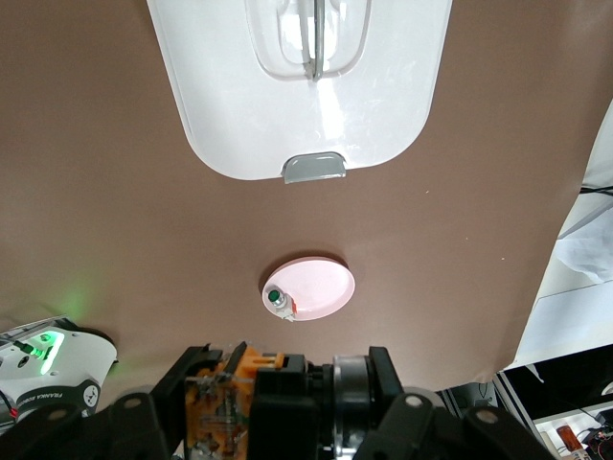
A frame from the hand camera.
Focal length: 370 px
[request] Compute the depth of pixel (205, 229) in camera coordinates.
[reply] 60.9 cm.
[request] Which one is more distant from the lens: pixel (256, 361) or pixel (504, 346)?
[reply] Pixel (504, 346).
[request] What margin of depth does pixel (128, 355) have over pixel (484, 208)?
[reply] 12.6 cm.
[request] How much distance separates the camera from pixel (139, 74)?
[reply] 43.7 cm.
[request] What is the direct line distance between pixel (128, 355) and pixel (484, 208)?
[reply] 79.2 cm.
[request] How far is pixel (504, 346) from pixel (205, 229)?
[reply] 93.8 cm.
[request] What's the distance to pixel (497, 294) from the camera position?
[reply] 88.4 cm.
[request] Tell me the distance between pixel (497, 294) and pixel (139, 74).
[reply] 85.8 cm.
